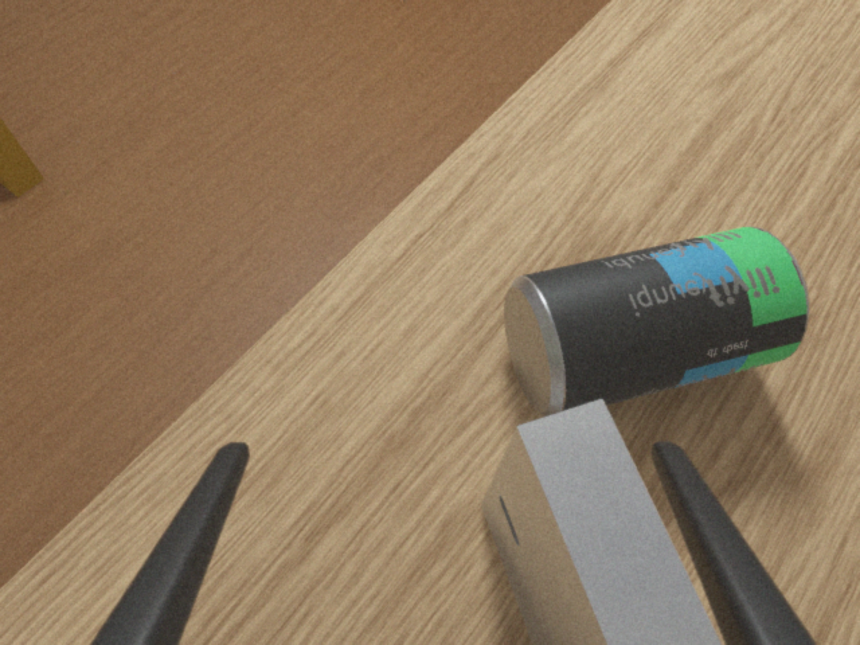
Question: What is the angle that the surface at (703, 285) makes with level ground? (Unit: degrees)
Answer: 6 degrees

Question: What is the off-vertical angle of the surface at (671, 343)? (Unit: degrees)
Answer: 47 degrees

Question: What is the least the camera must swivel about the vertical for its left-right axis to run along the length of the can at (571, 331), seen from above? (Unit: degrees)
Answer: 15 degrees

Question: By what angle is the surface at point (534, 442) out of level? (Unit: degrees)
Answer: 1 degree

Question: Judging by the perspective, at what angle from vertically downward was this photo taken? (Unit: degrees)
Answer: 28 degrees

